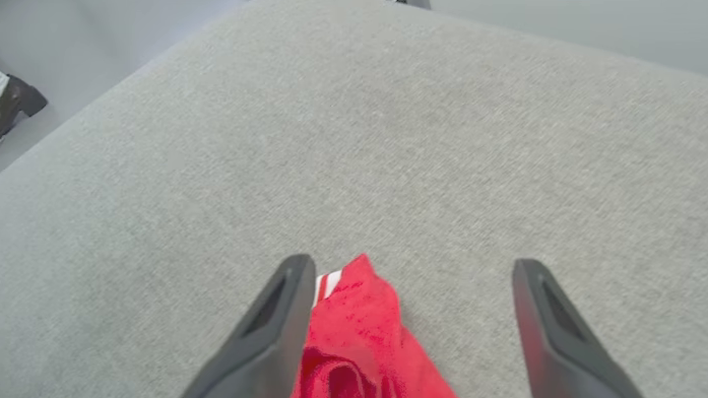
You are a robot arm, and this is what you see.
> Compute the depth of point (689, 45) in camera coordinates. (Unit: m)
approximately 0.501 m
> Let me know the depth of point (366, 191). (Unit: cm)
approximately 31.7 cm
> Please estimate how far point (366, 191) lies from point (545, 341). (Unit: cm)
approximately 23.8 cm
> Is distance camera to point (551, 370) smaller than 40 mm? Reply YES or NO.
NO
